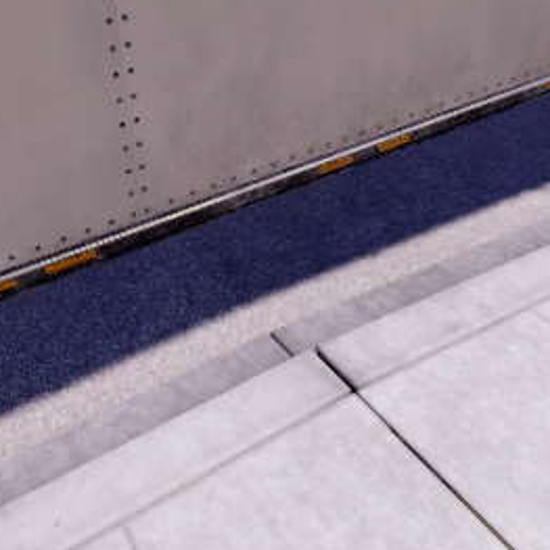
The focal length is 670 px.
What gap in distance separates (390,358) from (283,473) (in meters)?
0.87

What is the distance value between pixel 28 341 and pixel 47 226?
153 centimetres

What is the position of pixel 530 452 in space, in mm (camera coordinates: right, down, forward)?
(1082, 723, 3410)

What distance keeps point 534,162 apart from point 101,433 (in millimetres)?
4494

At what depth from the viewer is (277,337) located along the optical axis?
415 centimetres

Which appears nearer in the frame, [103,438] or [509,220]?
[103,438]

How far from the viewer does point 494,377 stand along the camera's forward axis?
3753 mm

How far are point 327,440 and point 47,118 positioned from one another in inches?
76.4

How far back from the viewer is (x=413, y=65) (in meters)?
3.70

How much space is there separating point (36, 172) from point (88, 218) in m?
0.37

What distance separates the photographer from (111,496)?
10.2 ft

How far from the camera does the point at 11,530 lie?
2.98 m

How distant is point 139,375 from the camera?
157 inches

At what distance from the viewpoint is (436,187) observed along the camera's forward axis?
19.0 feet

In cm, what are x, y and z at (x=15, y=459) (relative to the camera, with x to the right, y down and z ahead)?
(-132, 90, 349)

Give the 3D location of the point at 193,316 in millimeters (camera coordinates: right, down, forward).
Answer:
(-536, 236, 4359)

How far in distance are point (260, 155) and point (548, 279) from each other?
203 cm

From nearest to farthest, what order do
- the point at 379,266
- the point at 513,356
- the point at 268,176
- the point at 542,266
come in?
the point at 268,176 < the point at 513,356 < the point at 542,266 < the point at 379,266

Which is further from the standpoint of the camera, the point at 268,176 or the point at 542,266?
the point at 542,266

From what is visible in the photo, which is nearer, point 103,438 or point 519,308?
point 103,438

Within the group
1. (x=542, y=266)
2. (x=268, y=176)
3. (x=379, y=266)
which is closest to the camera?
(x=268, y=176)

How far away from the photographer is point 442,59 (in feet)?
12.5

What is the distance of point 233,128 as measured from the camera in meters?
3.20
